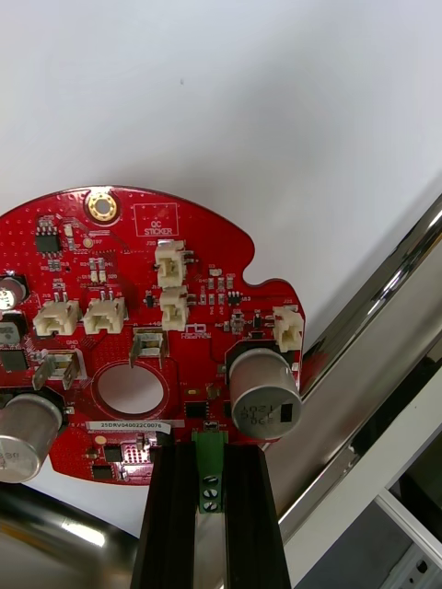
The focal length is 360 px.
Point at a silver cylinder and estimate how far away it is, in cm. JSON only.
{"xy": [262, 393], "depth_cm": 8.6}
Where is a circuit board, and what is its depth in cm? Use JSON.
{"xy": [74, 289], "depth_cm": 9.1}
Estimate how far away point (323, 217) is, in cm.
12.9
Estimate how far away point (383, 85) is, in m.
0.123
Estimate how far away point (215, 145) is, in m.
0.112
